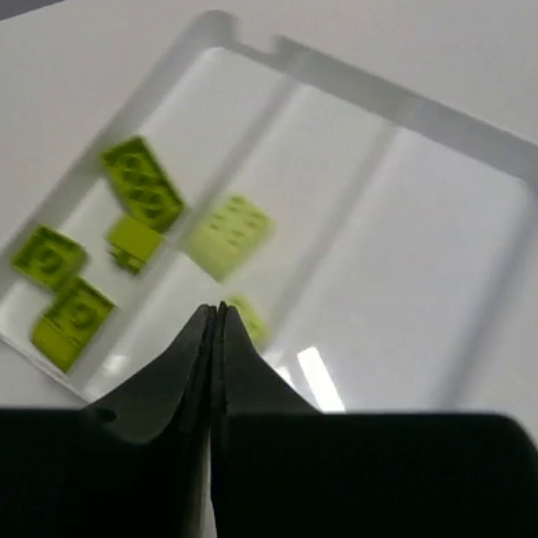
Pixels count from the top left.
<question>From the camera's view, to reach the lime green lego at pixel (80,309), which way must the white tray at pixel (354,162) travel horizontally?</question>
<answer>left</answer>
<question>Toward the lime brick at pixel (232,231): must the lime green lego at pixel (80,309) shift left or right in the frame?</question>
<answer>right</answer>
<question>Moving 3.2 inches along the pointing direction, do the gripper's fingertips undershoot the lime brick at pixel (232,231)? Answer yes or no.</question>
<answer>yes</answer>
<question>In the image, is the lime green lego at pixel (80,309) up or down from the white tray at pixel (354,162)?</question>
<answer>down</answer>
